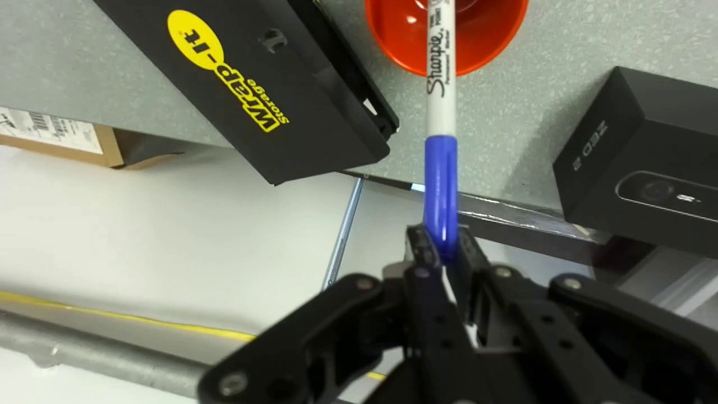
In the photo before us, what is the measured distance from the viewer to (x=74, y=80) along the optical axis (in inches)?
17.17

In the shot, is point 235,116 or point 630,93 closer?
point 630,93

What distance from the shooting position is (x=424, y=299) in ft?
0.349

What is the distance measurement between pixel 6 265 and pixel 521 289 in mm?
808

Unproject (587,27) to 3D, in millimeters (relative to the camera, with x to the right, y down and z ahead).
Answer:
(164, -129, 299)

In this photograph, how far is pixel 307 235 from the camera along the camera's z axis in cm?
75.4

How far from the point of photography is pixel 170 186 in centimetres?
78.9

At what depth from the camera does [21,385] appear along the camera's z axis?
539 mm

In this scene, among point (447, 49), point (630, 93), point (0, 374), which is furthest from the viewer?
point (0, 374)

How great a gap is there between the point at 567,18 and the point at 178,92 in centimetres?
35.6

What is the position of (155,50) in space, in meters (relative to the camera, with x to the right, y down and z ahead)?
(-0.178, -0.133, 0.357)

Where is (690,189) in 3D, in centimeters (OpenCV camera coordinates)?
(22.7, -1.0, 28.3)

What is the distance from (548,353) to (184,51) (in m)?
0.352

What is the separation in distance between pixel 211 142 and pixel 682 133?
415 millimetres

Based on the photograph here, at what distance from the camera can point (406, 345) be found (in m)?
0.112

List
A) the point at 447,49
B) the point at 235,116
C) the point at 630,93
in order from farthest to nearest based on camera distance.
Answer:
the point at 235,116
the point at 630,93
the point at 447,49

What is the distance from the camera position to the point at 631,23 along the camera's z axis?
0.958 feet

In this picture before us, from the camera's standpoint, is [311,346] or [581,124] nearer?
[311,346]

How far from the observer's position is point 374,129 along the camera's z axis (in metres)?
0.328

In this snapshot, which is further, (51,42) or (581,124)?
(51,42)

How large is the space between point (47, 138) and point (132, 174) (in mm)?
151

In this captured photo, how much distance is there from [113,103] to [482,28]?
390mm

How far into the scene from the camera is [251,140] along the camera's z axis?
401 millimetres
